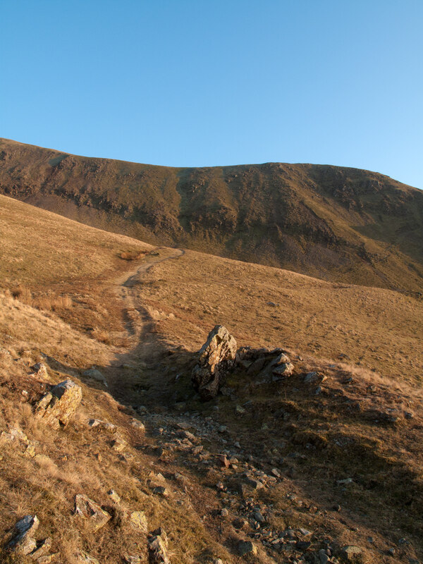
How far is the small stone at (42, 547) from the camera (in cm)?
402.0
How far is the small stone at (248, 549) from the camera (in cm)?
573.0
